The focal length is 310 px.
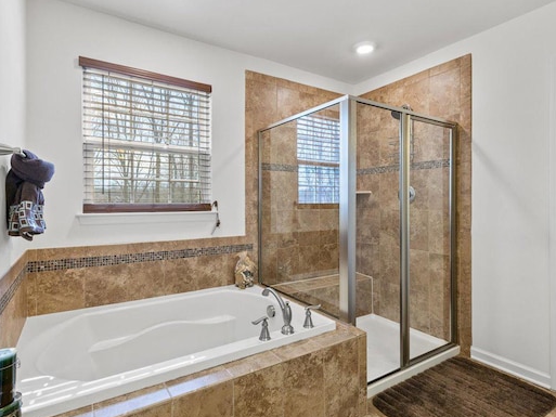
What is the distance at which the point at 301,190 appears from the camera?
2.49 m

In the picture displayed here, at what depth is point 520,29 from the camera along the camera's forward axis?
7.11ft

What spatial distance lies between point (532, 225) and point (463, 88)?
44.6 inches

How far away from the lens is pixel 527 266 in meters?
2.16

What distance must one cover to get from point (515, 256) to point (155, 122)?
2731 mm

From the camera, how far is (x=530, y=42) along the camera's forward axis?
2.12 metres

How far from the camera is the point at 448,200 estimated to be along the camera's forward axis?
8.29 ft

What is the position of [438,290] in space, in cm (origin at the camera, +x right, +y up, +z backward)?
(127, -65, -253)

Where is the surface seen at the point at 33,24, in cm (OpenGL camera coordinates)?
(-154, 116, -184)

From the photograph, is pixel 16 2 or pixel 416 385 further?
pixel 416 385

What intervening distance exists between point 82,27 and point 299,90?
182 cm

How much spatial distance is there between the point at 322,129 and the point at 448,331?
1.88 m

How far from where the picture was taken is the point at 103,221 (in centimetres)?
209

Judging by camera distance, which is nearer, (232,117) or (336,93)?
(232,117)

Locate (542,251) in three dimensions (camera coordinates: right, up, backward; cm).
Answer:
(171, -28, -209)

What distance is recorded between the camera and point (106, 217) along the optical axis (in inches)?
82.5

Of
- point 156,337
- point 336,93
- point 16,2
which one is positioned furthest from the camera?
point 336,93

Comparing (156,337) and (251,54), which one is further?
(251,54)

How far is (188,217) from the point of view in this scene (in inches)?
94.2

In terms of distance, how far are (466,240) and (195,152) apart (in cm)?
224

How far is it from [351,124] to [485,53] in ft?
4.26

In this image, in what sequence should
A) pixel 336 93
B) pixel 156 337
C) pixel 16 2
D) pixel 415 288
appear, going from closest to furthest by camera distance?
pixel 16 2 < pixel 156 337 < pixel 415 288 < pixel 336 93

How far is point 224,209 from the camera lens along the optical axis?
2.58 meters
